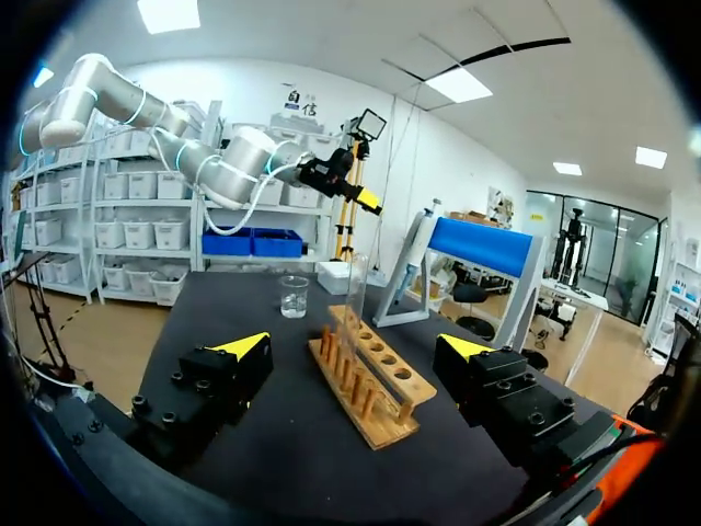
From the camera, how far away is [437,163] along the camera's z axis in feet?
10.19

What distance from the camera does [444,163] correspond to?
10.370 ft

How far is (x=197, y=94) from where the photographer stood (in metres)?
1.54

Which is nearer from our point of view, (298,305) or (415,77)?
(298,305)

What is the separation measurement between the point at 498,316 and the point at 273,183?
2.92 meters

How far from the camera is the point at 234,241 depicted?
1.61m

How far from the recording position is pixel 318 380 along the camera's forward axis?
12.59 inches

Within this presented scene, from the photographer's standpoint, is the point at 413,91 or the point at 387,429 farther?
the point at 413,91

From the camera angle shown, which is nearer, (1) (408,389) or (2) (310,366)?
(1) (408,389)

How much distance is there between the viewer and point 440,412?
26.5 cm

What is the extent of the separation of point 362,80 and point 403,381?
3.04 metres

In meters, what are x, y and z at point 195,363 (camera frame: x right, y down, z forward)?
(-0.053, 0.036, 0.057)

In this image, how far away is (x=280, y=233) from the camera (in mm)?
2187

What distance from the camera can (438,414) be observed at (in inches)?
10.23

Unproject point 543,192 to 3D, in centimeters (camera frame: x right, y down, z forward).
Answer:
(476.3, -160.6, 421.9)

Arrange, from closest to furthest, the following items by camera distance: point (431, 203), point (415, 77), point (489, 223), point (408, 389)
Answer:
point (408, 389) < point (415, 77) < point (431, 203) < point (489, 223)

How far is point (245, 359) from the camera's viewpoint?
0.07 m

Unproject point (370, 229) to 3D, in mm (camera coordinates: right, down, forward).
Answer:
(193, -326, 2835)

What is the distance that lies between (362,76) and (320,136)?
3.988 ft

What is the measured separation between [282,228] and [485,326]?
212.5 centimetres

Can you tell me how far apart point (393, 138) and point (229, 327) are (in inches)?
114.53

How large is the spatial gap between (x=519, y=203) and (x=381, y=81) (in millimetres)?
4502

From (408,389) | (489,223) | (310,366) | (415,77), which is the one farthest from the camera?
(489,223)
